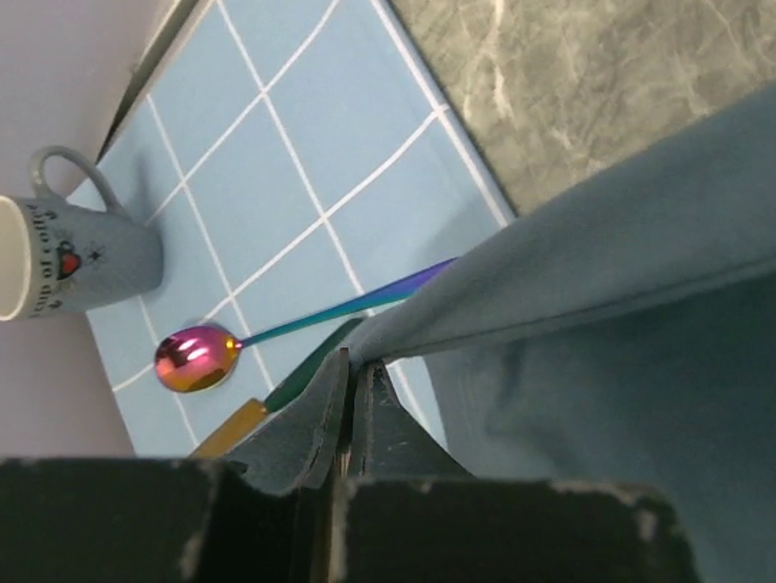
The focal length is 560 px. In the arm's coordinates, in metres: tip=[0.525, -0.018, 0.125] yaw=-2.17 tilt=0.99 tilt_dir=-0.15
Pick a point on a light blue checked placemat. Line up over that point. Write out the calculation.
Light blue checked placemat: pixel (270, 168)
Going straight down, the gripper lands at: (510, 337)
Offset right in the picture ≈ -0.139 m
Offset up in the picture ≈ 0.084 m
Picture right, in the arm's axes = (cos(yaw), sin(yaw)) = (cos(-2.17), sin(-2.17)) = (-0.564, -0.826)
Picture up, in the arm's axes = (-sin(yaw), cos(yaw)) = (0.826, -0.564)
Move = offset right · picture right + offset up · picture up = -0.139 · (-0.564, -0.826) + 0.084 · (0.826, -0.564) = (0.148, 0.067) m
New position = tip + move = (0.525, -0.018) + (0.148, 0.067) = (0.673, 0.049) m
Distance to move = √(0.148² + 0.067²) = 0.162 m
Lined up before the move (within 0.02 m)? 0.162 ≥ 0.02, so no
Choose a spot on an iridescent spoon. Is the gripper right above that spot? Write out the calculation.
Iridescent spoon: pixel (198, 358)
Going straight down, the gripper lands at: (510, 337)
Offset right in the picture ≈ -0.181 m
Offset up in the picture ≈ -0.022 m
Picture right, in the arm's axes = (cos(yaw), sin(yaw)) = (cos(-2.17), sin(-2.17)) = (-0.564, -0.826)
Picture up, in the arm's axes = (-sin(yaw), cos(yaw)) = (0.826, -0.564)
Move = offset right · picture right + offset up · picture up = -0.181 · (-0.564, -0.826) + (-0.022) · (0.826, -0.564) = (0.084, 0.162) m
New position = tip + move = (0.525, -0.018) + (0.084, 0.162) = (0.609, 0.144) m
Distance to move = √(0.084² + 0.162²) = 0.182 m
Lined up (within 0.02 m)? 0.182 ≥ 0.02, so no
